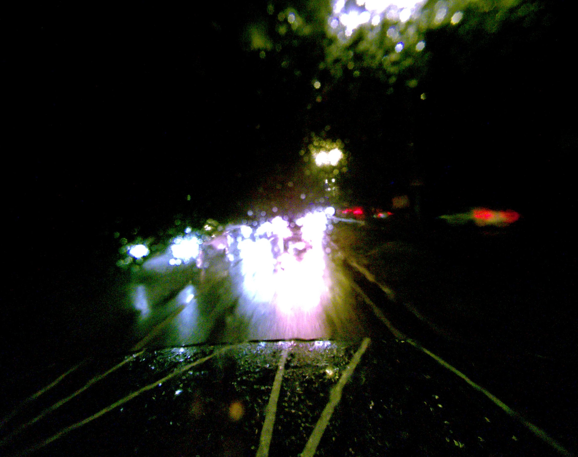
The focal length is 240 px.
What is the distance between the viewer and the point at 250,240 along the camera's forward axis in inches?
704

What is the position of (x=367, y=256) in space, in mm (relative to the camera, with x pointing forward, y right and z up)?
(8137, 2673, -955)

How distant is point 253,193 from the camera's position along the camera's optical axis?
56.6 meters

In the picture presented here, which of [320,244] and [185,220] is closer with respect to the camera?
[320,244]

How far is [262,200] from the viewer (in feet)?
188

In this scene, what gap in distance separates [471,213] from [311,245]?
10.9 meters

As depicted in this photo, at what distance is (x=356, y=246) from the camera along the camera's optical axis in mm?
10477

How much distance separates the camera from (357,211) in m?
65.2

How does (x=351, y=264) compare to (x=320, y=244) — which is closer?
(x=351, y=264)

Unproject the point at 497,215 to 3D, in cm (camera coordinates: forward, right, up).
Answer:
(1334, 1170, 73)

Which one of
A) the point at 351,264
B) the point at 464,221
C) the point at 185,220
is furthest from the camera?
the point at 185,220

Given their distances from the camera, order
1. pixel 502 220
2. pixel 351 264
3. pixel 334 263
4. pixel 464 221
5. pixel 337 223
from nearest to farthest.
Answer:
pixel 351 264 < pixel 334 263 < pixel 502 220 < pixel 464 221 < pixel 337 223

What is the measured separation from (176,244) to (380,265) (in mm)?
5961

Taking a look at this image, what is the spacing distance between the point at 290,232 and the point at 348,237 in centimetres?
365

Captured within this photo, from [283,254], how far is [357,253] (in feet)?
10.4

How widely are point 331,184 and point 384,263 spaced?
103 ft

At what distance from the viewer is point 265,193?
68.7 metres

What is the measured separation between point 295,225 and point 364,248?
3.74m

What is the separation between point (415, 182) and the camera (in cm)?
805

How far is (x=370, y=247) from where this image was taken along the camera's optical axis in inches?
390

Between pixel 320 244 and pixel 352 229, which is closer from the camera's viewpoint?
pixel 320 244

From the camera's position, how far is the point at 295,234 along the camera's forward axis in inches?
470

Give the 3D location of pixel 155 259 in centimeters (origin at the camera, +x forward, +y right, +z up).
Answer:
(676, -378, -88)
